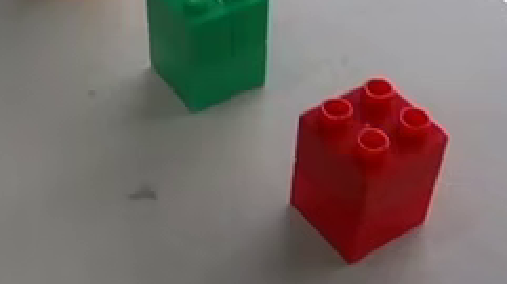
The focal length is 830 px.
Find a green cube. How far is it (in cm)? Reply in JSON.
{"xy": [205, 7], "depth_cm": 25.5}
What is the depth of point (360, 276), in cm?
23.7
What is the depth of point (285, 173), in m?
0.264
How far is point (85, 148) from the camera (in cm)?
27.3
